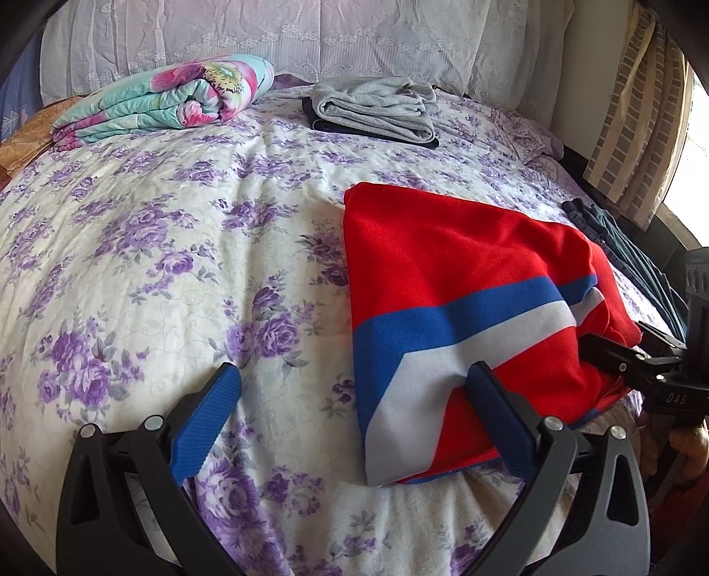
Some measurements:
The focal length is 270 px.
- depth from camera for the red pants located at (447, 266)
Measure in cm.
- 14.0 cm
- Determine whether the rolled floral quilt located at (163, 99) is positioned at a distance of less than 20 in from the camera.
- yep
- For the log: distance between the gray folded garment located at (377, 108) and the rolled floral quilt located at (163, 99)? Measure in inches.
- 14.3 in
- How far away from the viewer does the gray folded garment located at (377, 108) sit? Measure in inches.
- 15.5 in
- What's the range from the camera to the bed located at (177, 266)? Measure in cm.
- 12.1 cm
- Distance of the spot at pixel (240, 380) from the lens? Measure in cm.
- 10.2 cm
